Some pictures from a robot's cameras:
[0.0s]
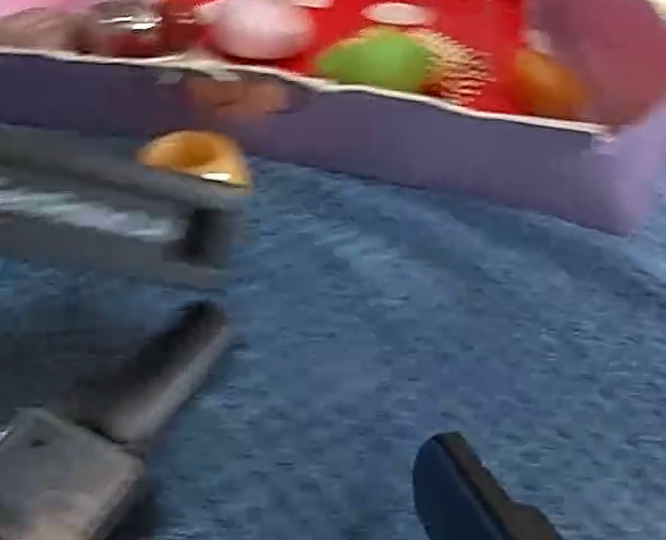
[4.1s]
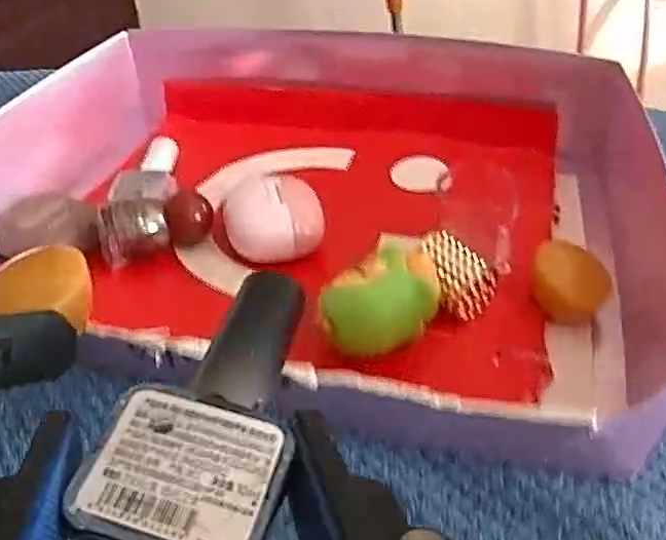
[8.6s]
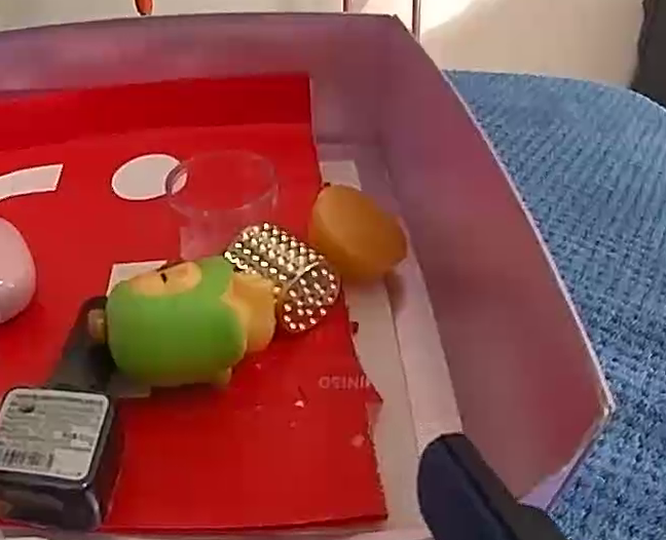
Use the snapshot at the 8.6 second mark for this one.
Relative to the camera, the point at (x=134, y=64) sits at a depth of 0.27 metres.
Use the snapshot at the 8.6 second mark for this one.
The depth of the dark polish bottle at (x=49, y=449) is 0.14 metres.
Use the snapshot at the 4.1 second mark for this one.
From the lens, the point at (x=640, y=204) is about 0.26 metres away.
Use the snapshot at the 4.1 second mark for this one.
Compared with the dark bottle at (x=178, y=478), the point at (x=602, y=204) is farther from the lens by 0.23 metres.
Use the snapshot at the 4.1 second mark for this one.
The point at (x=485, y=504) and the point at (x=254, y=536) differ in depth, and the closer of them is the point at (x=254, y=536).
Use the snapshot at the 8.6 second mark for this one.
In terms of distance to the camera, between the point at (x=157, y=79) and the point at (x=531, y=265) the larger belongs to the point at (x=157, y=79).
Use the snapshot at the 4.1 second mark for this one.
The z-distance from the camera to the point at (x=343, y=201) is 0.34 metres.
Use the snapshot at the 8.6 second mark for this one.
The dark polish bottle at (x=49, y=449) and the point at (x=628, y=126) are 0.38 metres apart.
